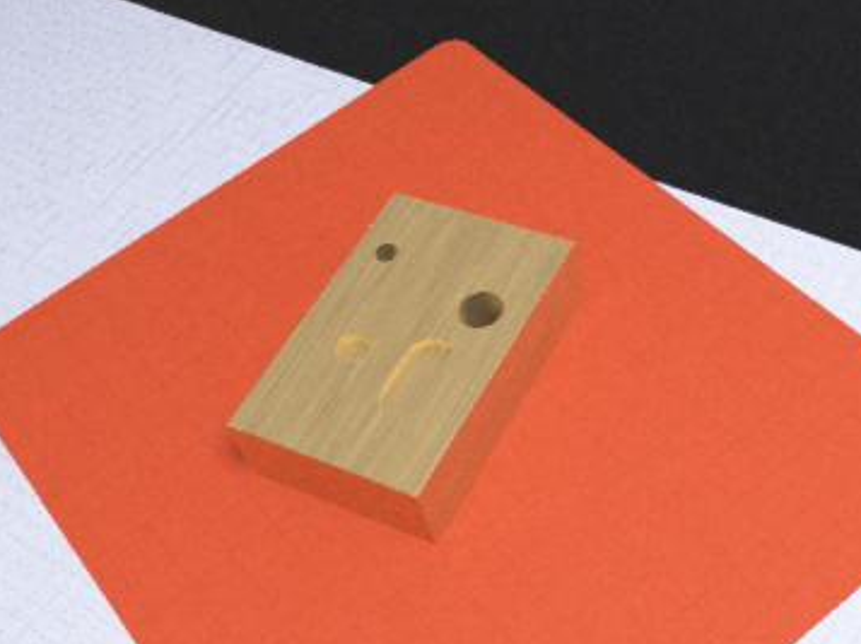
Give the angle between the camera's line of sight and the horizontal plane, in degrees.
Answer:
Around 49 degrees
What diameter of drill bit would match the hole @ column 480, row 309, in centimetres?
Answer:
Around 2.6 cm
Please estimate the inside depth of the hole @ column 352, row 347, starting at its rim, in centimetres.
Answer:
Around 0.7 cm
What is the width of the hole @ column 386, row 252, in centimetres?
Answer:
Around 1.4 cm
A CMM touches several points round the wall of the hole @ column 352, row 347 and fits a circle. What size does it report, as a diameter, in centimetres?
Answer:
Around 2.0 cm
